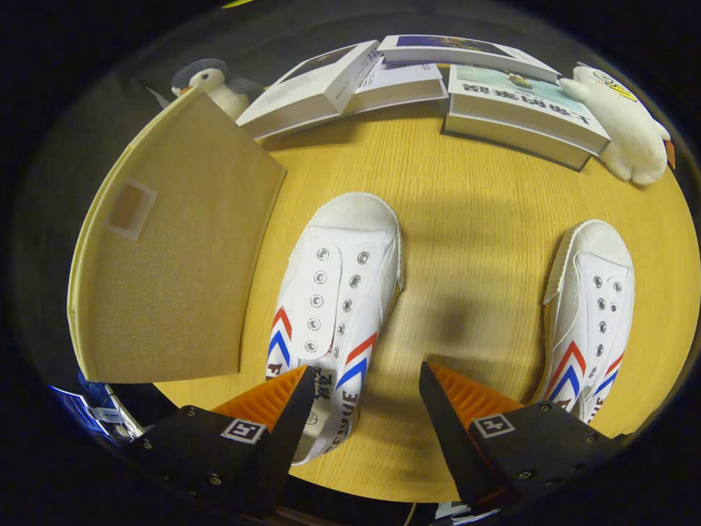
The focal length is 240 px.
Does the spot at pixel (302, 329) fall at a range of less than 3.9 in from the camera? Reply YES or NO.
NO
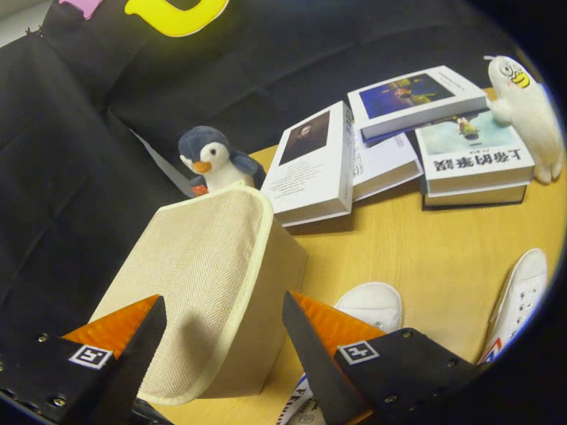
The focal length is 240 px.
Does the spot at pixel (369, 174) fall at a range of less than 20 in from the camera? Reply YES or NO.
YES
